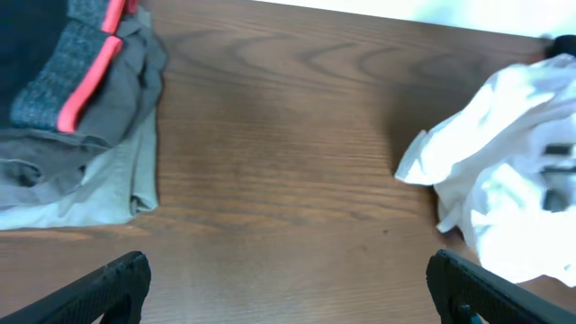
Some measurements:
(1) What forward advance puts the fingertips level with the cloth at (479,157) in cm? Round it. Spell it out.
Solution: twenty-two centimetres
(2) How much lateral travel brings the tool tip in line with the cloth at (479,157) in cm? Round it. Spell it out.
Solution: right twenty-one centimetres
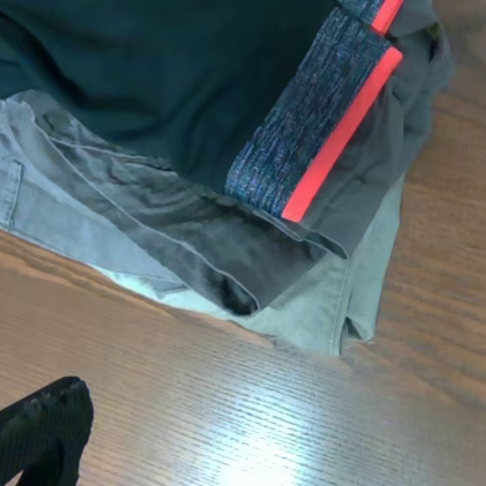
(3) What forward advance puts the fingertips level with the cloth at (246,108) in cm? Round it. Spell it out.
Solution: seventeen centimetres
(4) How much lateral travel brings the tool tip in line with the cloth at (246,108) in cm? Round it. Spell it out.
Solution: left three centimetres
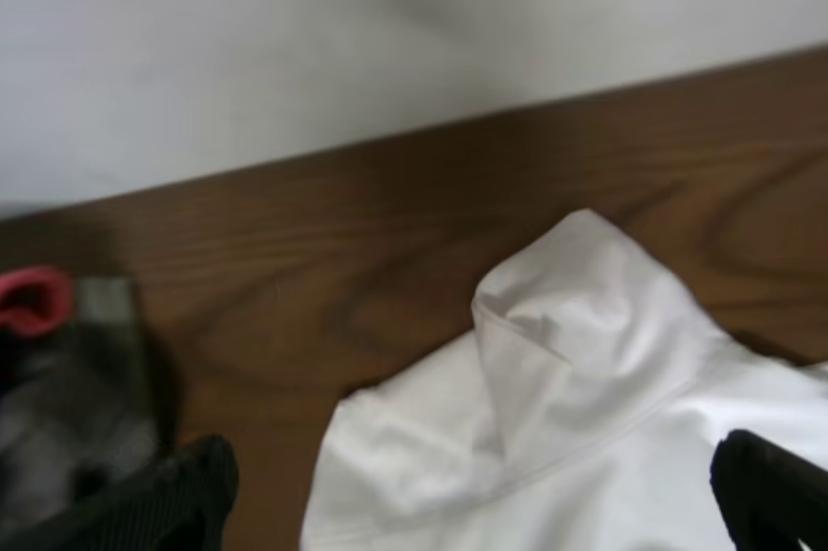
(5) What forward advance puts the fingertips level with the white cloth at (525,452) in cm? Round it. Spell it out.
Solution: twelve centimetres
